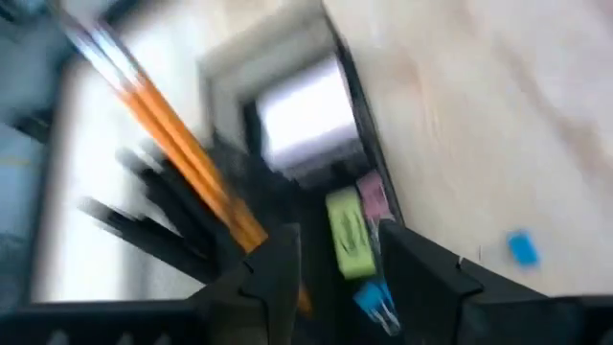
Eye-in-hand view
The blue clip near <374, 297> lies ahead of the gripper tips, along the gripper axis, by 0.041 m.
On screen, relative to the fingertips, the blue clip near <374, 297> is lower.
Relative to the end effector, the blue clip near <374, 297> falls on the right.
